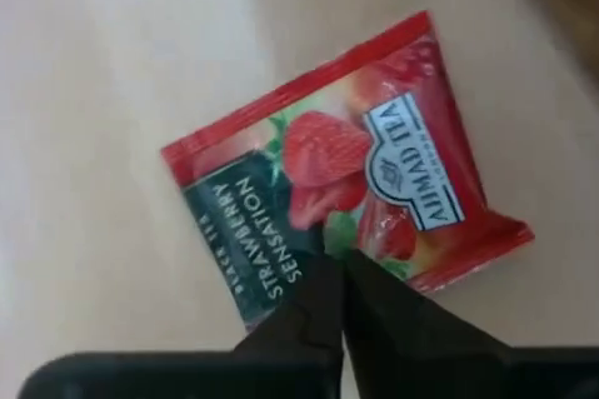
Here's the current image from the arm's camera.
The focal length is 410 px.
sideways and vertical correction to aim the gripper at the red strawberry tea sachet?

1 mm to the left and 25 mm up.

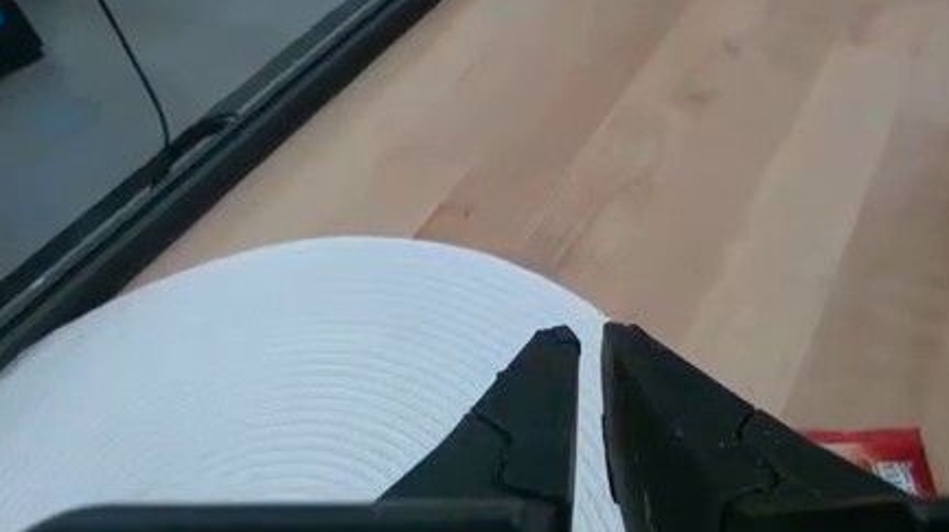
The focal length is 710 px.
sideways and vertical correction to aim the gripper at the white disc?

117 mm to the left and 114 mm down.

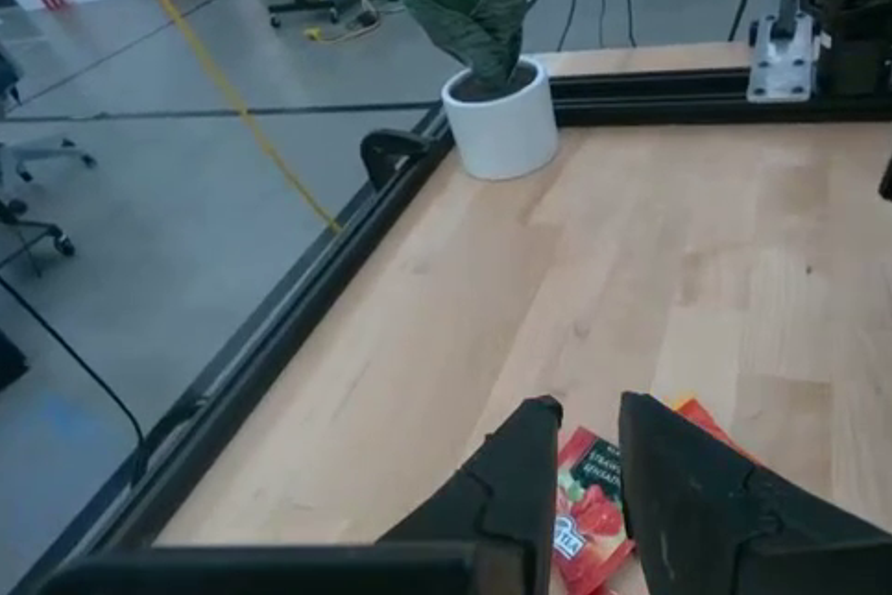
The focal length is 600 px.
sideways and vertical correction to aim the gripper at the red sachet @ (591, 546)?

20 mm to the right and 140 mm down.

